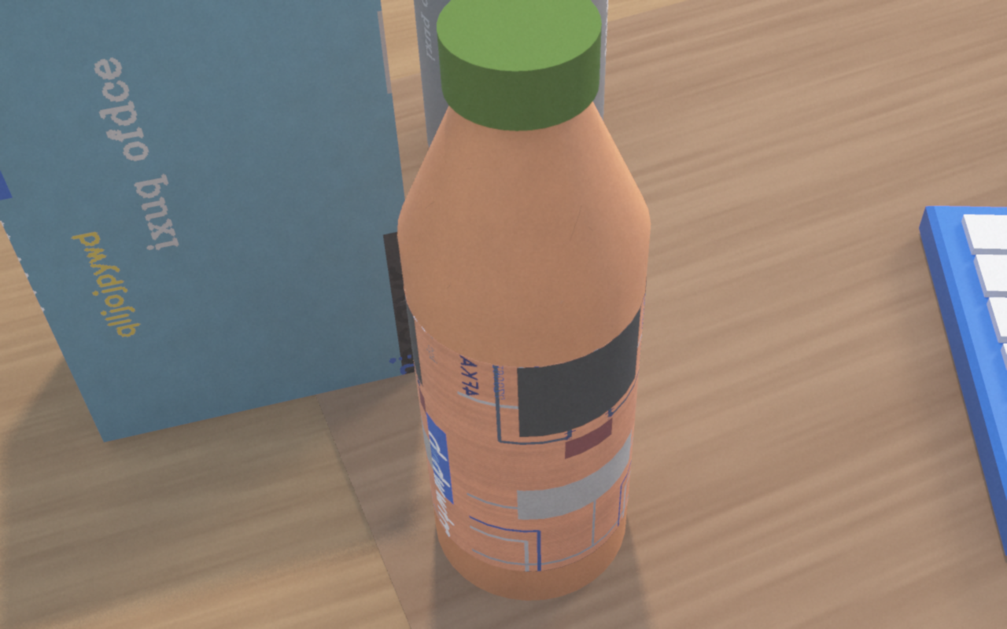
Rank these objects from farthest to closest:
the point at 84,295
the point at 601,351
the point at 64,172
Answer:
the point at 84,295, the point at 64,172, the point at 601,351

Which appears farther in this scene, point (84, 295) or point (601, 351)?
point (84, 295)

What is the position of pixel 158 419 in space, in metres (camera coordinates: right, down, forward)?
(-0.104, 0.032, 0.349)

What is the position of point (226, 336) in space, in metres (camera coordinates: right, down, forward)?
(-0.079, 0.006, 0.332)

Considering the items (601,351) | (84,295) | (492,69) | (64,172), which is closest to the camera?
(492,69)

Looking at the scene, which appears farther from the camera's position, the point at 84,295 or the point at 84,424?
the point at 84,424

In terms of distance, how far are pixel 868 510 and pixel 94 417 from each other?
0.737ft

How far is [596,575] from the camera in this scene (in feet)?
1.026

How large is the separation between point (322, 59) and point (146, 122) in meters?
0.044

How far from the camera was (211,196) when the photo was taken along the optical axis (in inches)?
11.64

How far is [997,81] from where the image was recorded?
0.460m

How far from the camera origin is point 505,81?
0.664 feet

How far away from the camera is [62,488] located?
0.340 meters

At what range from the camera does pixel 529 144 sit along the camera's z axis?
215mm

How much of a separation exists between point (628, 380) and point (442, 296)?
0.054 meters

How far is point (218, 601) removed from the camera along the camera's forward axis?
313 millimetres

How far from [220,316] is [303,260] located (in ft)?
0.097

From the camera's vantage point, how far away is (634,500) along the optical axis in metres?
0.330

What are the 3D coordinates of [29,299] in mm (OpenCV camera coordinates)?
(-161, -5, 394)

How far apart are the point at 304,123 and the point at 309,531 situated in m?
0.116

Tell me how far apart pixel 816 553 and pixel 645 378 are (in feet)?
0.248

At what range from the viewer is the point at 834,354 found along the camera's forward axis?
0.365 metres
